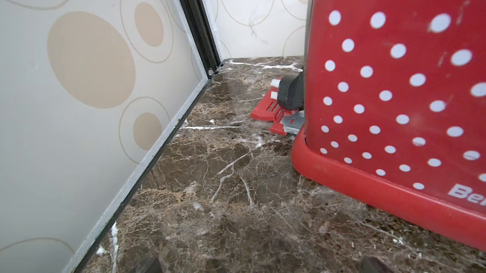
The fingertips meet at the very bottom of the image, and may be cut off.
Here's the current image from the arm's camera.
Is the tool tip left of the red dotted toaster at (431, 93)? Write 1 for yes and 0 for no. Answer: 1
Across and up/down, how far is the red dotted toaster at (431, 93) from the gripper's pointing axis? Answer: 0.086 meters to the right, 0.064 meters up
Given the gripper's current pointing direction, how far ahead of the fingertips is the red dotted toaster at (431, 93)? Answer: About 0.042 meters
